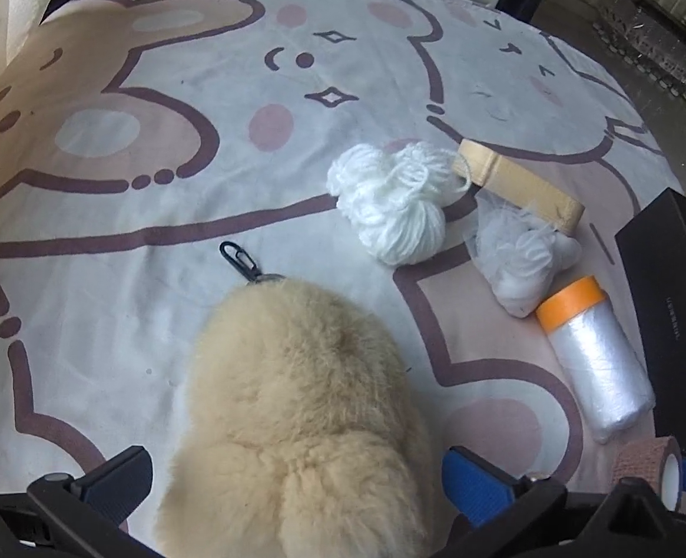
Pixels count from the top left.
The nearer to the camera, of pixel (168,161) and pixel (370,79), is pixel (168,161).
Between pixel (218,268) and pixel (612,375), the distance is 22 cm.
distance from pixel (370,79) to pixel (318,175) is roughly 12 cm
